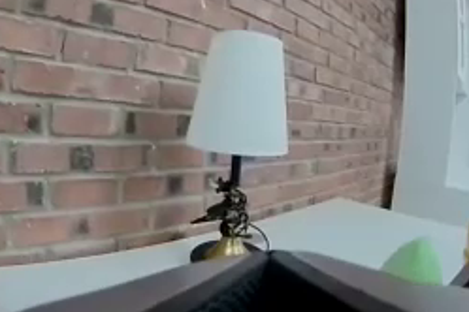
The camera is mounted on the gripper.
(1) Find the true width of the lamp shade seen at (242, 91).
Options: 240 millimetres | 126 millimetres
Solution: 126 millimetres
(2) What's farther from the viewpoint: the green cloth seen at (417, 262) or the lamp shade seen at (242, 91)?
Options: the lamp shade | the green cloth
Solution: the lamp shade
